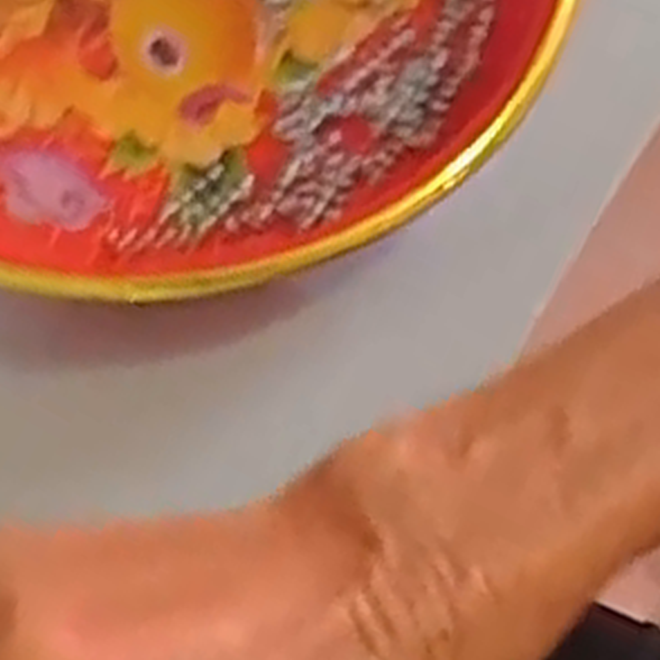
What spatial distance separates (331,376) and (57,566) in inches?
4.74

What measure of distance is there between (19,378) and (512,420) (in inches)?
4.77

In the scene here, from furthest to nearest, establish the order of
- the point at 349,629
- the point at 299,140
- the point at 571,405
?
the point at 299,140 → the point at 571,405 → the point at 349,629

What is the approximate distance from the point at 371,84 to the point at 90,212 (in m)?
0.076

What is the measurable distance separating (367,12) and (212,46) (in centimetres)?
4.1

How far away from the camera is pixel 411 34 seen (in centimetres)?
37.5

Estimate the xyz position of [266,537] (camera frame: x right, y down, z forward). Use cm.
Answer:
(-1.2, 3.7, 26.7)

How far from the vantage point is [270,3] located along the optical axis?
376 mm

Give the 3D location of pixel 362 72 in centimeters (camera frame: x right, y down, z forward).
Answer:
(0.8, -6.4, 36.8)

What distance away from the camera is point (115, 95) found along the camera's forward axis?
366mm

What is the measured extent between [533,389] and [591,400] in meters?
0.011

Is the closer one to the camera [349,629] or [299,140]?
[349,629]

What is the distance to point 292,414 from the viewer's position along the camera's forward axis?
35.2 centimetres

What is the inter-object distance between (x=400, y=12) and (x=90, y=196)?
0.093 meters

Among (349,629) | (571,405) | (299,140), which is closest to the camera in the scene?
(349,629)

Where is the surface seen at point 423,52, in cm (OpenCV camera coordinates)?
(2.3, -6.9, 37.2)

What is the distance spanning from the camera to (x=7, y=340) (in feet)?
1.134

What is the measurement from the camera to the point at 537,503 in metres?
0.277

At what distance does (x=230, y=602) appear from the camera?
24.8 cm

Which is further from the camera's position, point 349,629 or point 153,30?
point 153,30

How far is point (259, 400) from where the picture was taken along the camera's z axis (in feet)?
1.151

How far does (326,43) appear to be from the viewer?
0.376 m
